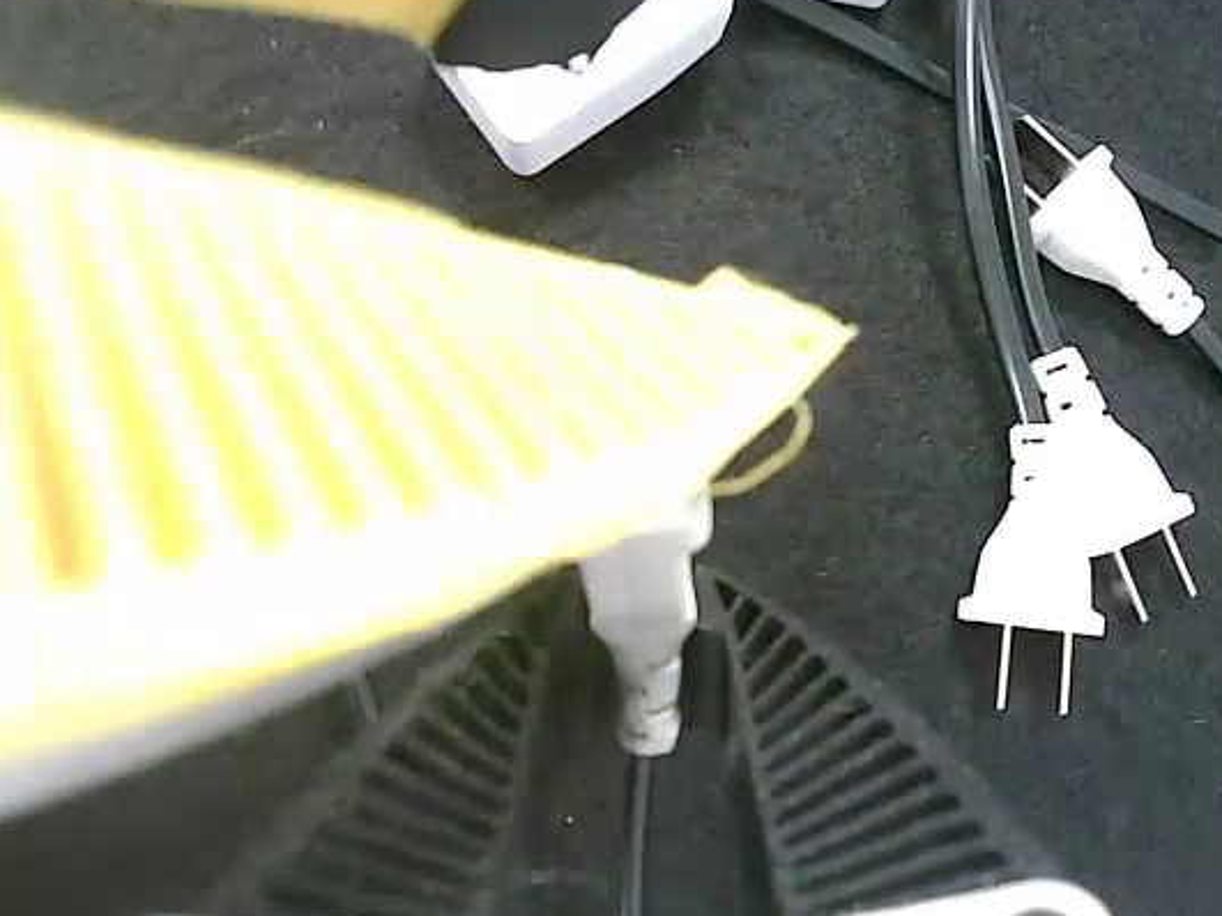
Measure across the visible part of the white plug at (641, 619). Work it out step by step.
Real span ≈ 1.1 cm
Opposite edges: (589, 610), (693, 628)
Apparent span = sqrt((693 - 589)^2 + (628 - 610)^2) = 106 px
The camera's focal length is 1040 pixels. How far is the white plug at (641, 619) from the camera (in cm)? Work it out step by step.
Distance from the camera = focal length * real span / apparent span = 1040 * 1.1 / 106 = 10.8 cm
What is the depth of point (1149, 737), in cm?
19.7
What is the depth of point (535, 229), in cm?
18.7
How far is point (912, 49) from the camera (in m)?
0.212
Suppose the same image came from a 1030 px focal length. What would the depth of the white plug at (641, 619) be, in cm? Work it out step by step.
Distance from the camera = focal length * real span / apparent span = 1030 * 1.1 / 106 = 10.7 cm
